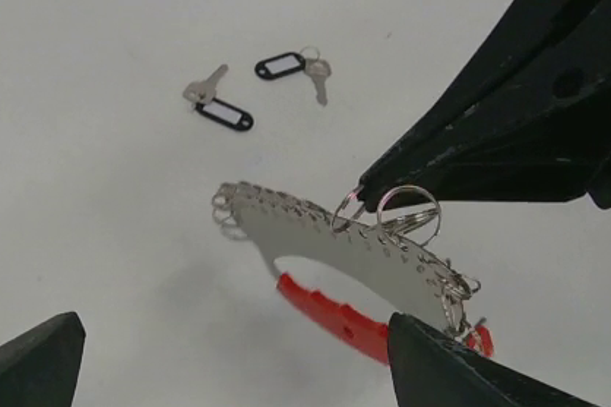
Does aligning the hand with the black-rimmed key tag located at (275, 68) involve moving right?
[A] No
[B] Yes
B
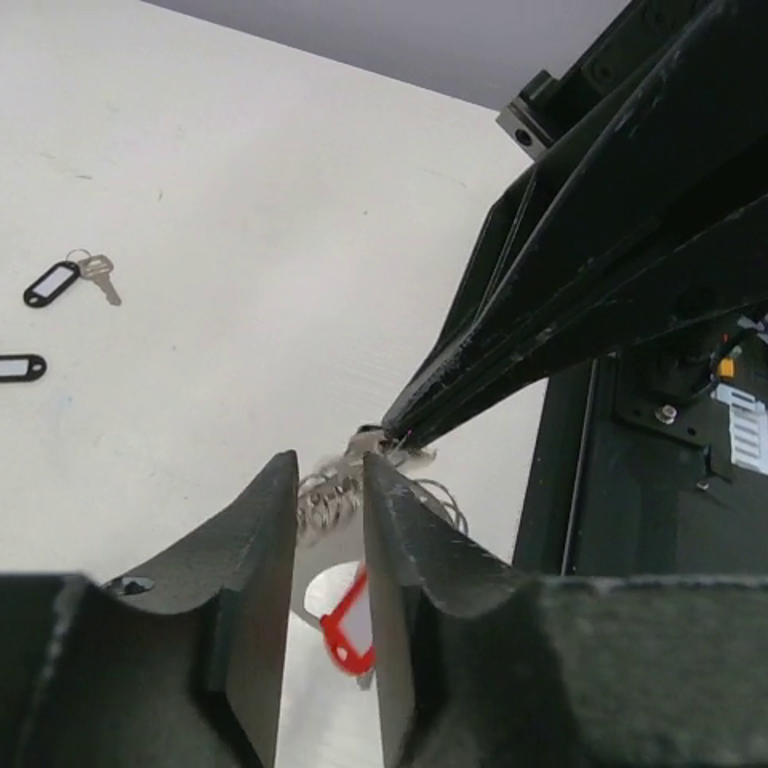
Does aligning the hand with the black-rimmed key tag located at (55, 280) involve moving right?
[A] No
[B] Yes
A
